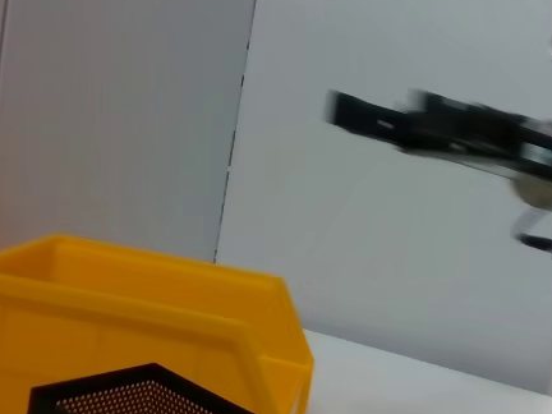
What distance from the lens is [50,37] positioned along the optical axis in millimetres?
590

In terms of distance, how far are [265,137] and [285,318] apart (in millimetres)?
367

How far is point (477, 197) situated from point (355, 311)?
186 mm

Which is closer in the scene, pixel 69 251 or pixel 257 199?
pixel 69 251

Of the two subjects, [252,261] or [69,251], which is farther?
[252,261]

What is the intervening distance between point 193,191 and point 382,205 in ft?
0.687

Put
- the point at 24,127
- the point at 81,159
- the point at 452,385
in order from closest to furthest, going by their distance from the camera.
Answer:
the point at 24,127, the point at 81,159, the point at 452,385

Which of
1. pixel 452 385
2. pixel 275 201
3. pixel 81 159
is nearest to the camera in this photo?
pixel 81 159

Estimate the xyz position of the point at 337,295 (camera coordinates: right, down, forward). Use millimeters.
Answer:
(70, 101, 885)

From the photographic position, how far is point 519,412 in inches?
28.29

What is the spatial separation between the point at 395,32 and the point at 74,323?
0.522 m

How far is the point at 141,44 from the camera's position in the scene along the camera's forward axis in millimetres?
702

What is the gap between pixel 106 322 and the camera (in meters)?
0.464

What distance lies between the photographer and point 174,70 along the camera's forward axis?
0.762 meters

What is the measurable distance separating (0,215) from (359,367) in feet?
1.230

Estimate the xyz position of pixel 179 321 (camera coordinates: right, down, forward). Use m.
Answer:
(-0.055, 0.066, 0.452)

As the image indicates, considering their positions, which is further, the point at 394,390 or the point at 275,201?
the point at 275,201

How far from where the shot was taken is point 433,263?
850 mm

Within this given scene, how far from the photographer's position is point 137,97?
0.712m

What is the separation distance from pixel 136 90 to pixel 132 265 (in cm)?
19.7

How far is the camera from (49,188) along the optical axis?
2.046 feet

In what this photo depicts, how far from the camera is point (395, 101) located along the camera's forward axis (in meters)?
0.851

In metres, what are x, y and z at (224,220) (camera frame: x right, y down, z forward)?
(-0.061, 0.016, 0.922)
